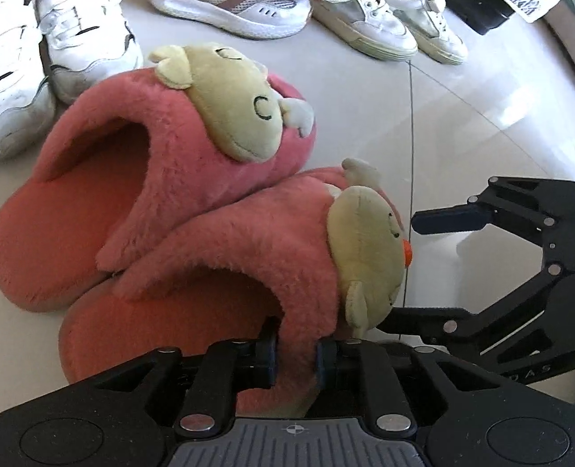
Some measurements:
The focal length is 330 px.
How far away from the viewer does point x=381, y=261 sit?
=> about 134 mm
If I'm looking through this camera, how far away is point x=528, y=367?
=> about 97 mm
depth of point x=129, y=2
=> about 245 mm
